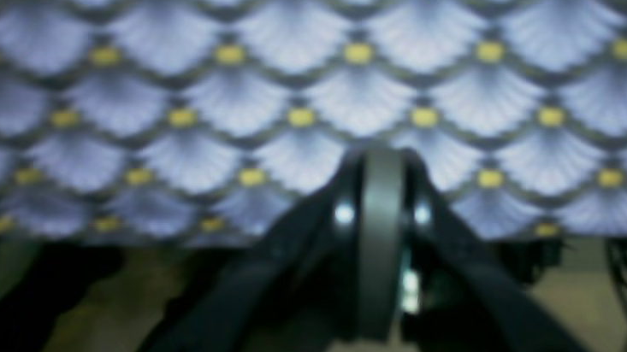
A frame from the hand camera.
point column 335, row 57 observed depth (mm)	143
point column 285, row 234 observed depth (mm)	93
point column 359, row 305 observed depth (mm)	101
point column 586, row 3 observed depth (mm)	126
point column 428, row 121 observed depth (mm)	145
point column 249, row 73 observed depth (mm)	149
